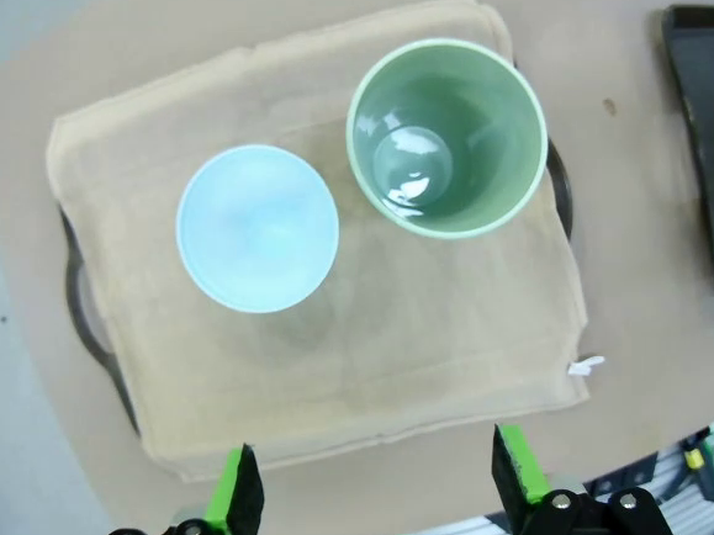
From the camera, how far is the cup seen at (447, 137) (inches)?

11.9

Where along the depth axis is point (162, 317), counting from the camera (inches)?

13.6

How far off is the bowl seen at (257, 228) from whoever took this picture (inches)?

12.6

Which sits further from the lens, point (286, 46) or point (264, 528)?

point (264, 528)

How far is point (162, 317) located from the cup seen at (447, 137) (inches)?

10.4

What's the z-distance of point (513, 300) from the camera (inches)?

14.1

